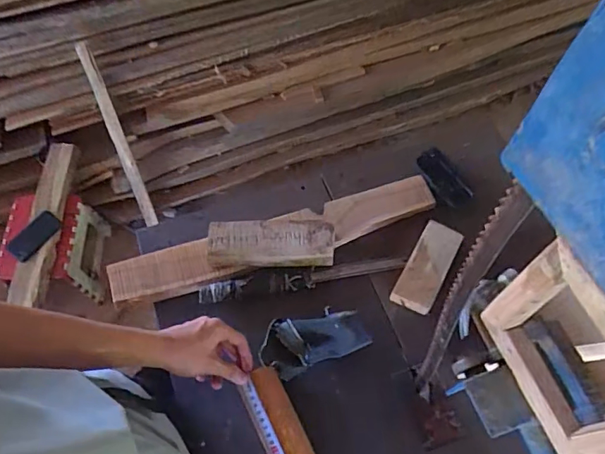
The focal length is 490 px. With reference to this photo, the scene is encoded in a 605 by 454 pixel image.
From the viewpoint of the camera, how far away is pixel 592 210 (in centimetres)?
22.0

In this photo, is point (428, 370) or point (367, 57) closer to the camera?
point (428, 370)

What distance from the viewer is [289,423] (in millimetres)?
613

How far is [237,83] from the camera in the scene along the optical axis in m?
1.500

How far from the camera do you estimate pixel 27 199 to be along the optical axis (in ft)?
4.590

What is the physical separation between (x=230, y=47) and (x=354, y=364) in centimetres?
116.7

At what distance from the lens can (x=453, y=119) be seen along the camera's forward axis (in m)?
1.635

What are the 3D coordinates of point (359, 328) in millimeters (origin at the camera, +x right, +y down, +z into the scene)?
(74, 136, 654)

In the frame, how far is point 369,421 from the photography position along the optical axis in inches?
25.93

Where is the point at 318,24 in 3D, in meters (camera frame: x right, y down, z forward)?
(0.044, -0.598, 1.478)

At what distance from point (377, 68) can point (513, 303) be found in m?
1.266

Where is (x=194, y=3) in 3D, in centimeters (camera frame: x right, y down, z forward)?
(-32.1, -66.1, 146.1)

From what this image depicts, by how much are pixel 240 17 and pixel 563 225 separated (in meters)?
1.392

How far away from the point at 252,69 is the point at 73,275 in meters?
0.806

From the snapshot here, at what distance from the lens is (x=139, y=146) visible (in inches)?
58.21

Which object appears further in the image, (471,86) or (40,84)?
(471,86)

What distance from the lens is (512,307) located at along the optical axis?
412mm

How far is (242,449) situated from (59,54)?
123.3 cm

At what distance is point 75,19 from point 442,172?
44.43 inches

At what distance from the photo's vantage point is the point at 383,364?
67.8cm

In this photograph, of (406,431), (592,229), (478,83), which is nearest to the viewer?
(592,229)

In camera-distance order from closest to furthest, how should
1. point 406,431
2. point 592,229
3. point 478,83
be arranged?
point 592,229, point 406,431, point 478,83

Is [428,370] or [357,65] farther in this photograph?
[357,65]
